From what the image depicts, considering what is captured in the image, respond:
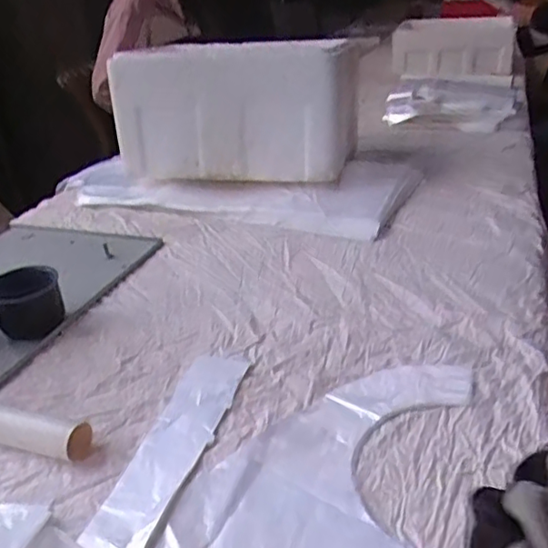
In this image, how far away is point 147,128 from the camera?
3.753 ft

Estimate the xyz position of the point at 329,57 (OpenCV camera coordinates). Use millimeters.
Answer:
(95, -370, 1027)

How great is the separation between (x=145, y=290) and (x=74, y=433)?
326 mm

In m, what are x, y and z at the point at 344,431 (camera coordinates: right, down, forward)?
(0.070, 0.154, 0.588)

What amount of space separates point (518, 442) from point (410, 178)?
2.356ft

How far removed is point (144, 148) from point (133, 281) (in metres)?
0.36

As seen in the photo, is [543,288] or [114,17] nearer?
[543,288]

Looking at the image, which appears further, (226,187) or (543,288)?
(226,187)

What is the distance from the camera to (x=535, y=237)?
0.96 m

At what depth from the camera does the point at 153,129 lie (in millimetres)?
1141

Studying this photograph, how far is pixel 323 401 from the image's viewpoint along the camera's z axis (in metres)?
0.63

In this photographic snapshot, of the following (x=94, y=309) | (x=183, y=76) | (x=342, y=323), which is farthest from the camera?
(x=183, y=76)

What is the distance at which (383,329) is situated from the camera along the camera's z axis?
73.9cm

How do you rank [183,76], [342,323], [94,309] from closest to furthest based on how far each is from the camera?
[342,323], [94,309], [183,76]

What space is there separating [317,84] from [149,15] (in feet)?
3.31

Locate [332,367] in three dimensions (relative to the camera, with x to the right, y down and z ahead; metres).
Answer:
(0.066, 0.107, 0.684)

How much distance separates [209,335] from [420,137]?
91.0 cm

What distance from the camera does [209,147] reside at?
3.696 feet

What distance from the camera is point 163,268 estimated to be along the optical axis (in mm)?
945

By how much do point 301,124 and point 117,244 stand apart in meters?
0.38

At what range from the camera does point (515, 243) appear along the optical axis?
0.93m

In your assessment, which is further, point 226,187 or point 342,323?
point 226,187

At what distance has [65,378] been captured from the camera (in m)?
0.71
